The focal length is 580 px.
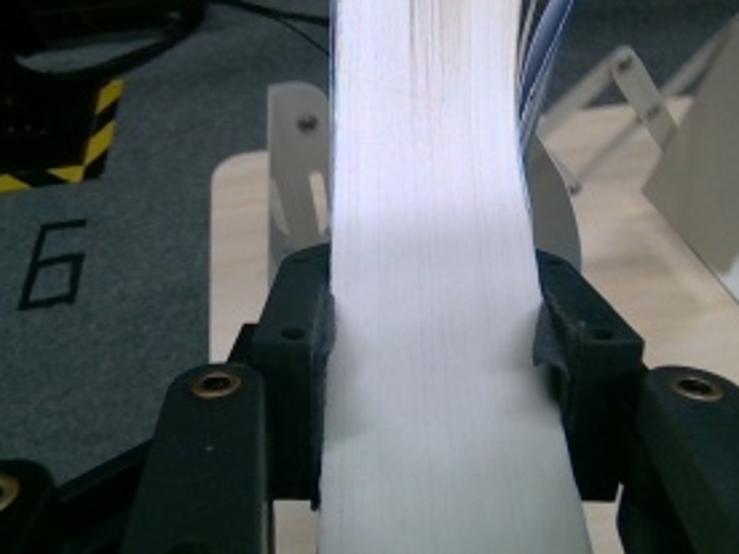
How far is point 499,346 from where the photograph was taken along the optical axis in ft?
0.28

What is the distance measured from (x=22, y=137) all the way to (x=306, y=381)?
1526 mm

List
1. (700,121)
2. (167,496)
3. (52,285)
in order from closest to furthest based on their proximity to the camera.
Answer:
(167,496) → (700,121) → (52,285)

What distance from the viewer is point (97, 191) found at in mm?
1266

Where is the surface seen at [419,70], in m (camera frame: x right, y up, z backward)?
(0.010, 0.041, -0.115)

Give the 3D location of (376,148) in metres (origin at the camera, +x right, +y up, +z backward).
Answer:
(0.001, 0.024, -0.108)

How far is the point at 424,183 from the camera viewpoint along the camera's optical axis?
4.01 inches

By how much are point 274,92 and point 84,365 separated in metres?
0.96

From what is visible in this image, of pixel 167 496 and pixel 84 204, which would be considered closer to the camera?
pixel 167 496

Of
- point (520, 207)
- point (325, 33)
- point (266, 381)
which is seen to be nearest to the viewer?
point (266, 381)

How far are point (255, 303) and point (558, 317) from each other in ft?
1.03

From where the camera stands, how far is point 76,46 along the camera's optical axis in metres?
1.52

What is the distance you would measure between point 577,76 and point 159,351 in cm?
112.2

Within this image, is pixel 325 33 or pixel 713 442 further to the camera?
pixel 325 33

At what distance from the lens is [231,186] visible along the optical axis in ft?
1.43

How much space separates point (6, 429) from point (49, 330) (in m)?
0.19

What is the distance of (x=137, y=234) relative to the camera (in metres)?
1.20

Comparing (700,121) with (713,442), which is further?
(700,121)

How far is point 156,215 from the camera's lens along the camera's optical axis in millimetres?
1222

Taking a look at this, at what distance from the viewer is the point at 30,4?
1392 millimetres

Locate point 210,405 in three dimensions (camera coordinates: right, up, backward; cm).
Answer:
(-1.8, -1.5, -6.8)

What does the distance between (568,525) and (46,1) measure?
1.71 meters

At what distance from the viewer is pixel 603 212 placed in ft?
1.34
